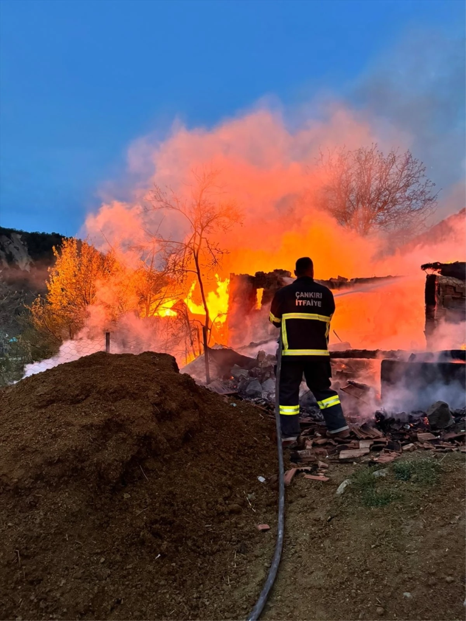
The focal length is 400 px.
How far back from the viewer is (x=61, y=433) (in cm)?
332

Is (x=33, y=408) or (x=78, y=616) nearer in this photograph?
(x=78, y=616)

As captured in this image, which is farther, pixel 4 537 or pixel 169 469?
pixel 169 469

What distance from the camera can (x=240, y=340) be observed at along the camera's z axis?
16.3 meters

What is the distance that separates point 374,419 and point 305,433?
1.13 meters

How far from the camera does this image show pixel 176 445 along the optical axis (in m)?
3.72

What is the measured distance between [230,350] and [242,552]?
5.92m

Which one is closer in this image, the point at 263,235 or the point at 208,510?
the point at 208,510

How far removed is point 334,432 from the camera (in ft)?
15.4

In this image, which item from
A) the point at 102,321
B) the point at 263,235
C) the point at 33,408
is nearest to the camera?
the point at 33,408

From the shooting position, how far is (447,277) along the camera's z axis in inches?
383

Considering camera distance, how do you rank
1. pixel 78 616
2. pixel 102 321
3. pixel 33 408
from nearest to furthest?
pixel 78 616 < pixel 33 408 < pixel 102 321

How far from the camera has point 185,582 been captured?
2496mm

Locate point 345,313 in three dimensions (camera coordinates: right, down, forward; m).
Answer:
(4.93, 0.11, 17.67)

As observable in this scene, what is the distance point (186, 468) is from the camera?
3.53 metres

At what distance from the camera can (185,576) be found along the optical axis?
8.32ft

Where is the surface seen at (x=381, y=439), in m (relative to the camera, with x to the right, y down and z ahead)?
(1.62, 1.42, 4.41)

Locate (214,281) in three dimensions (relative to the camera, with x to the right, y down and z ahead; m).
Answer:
(-0.78, -1.27, 17.48)

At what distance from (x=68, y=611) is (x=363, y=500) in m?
2.06

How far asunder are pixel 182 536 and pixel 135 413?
1.19 m

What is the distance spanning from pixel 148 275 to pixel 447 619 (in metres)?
14.2

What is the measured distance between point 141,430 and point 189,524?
89cm

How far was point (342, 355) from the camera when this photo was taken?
8.41 meters
